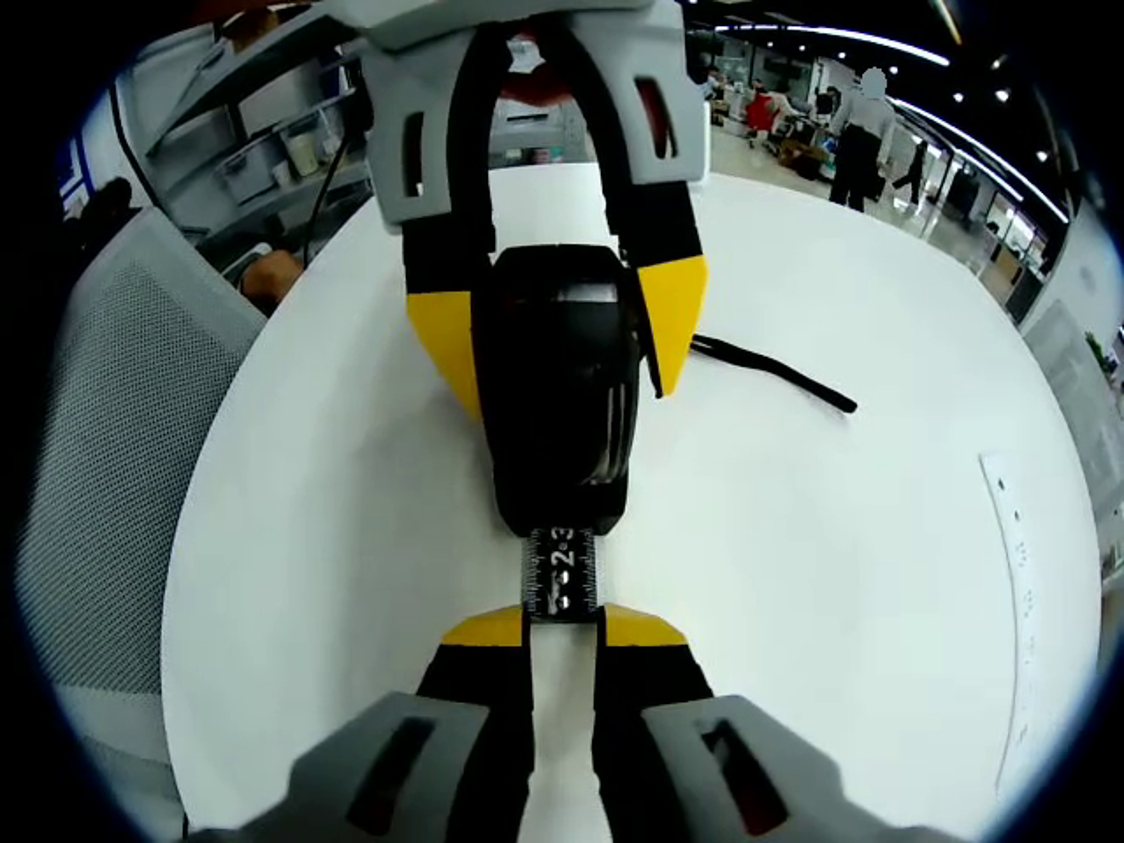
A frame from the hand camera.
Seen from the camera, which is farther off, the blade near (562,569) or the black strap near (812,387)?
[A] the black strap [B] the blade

[A] the black strap

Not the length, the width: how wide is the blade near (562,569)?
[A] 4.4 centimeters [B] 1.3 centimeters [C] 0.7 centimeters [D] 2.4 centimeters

[D] 2.4 centimeters

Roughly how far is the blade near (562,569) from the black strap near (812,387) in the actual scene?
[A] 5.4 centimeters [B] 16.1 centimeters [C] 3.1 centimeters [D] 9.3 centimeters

[B] 16.1 centimeters

